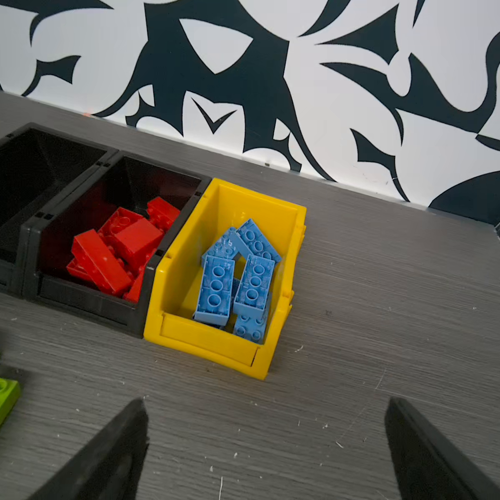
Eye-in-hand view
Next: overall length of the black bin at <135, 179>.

18.3 cm

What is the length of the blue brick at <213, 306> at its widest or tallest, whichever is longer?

6.8 cm

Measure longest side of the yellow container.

18.0 cm

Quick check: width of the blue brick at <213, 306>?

3.1 cm

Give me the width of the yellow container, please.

12.4 cm

